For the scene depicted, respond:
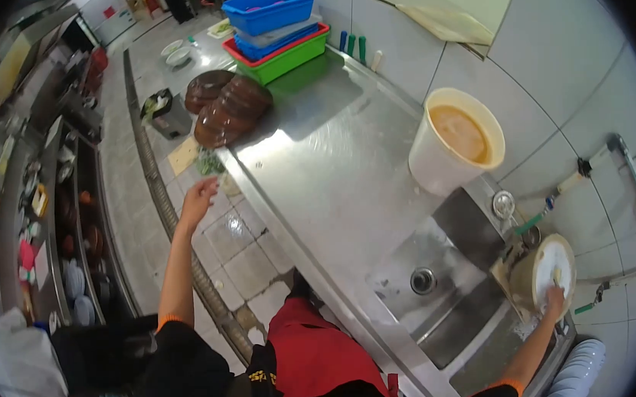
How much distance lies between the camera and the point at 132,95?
217.4cm

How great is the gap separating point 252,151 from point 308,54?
0.485 metres

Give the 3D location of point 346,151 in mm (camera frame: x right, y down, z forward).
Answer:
(93, -155, 756)

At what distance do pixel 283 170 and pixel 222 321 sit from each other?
1218 mm

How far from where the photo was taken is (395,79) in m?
0.813

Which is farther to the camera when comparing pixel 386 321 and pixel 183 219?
pixel 386 321

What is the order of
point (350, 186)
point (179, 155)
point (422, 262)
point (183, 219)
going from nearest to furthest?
1. point (183, 219)
2. point (350, 186)
3. point (422, 262)
4. point (179, 155)

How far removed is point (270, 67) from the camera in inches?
31.35

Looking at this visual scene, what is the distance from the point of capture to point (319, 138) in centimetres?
77.9

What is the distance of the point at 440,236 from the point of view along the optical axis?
0.928 meters

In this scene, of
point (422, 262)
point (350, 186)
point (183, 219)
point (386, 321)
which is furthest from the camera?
point (422, 262)

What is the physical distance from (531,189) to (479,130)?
265mm

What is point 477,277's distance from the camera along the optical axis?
790mm

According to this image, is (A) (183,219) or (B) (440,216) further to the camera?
(B) (440,216)

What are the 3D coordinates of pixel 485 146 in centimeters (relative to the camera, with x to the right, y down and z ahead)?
(46.7, -15.1, 52.3)

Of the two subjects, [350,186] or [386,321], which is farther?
[350,186]

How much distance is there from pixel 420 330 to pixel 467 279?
11.60 inches

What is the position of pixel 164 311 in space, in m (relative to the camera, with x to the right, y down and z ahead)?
(-0.286, 0.208, 0.332)

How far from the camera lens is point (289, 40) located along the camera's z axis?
0.744 m

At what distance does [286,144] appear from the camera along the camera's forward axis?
786 millimetres

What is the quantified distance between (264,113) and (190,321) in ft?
2.316

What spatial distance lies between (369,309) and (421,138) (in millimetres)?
486

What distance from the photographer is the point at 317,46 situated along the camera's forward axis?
0.828 metres
